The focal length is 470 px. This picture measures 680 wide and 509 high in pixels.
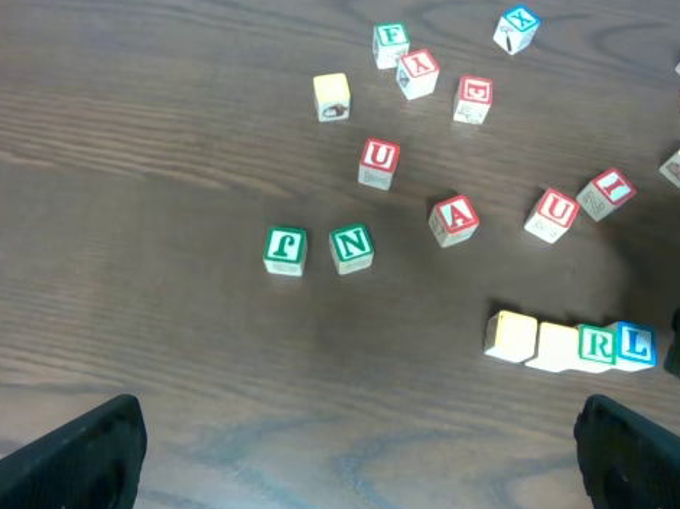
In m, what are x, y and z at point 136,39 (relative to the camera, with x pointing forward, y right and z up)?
(0.493, -0.211, 0.224)

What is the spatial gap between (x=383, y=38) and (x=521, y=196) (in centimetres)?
20.6

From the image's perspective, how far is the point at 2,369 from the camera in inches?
14.43

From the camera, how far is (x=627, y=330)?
35.2 centimetres

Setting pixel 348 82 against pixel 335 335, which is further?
pixel 348 82

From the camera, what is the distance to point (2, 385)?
1.189 feet

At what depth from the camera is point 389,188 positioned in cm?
43.1

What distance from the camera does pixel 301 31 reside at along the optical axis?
0.501m

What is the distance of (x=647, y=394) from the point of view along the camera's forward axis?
1.197 feet

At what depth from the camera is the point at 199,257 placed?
1.322 ft

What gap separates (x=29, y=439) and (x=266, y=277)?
0.684 ft

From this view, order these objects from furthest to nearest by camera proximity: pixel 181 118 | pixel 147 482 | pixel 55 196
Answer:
pixel 181 118
pixel 55 196
pixel 147 482

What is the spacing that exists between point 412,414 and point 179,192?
276 millimetres

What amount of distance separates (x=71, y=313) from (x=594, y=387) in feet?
1.392

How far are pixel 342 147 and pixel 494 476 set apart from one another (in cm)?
30.8

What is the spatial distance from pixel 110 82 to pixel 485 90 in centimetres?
36.6

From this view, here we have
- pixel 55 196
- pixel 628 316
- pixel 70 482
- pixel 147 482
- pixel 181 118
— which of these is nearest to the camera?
pixel 70 482

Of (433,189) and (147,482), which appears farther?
(433,189)

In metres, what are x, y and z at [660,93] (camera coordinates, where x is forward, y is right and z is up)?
(0.480, 0.339, 0.171)

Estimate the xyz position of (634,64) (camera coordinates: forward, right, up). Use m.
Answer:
(0.494, 0.320, 0.207)

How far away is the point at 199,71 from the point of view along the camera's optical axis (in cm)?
47.8

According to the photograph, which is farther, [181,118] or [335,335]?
[181,118]

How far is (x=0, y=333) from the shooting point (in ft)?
1.236
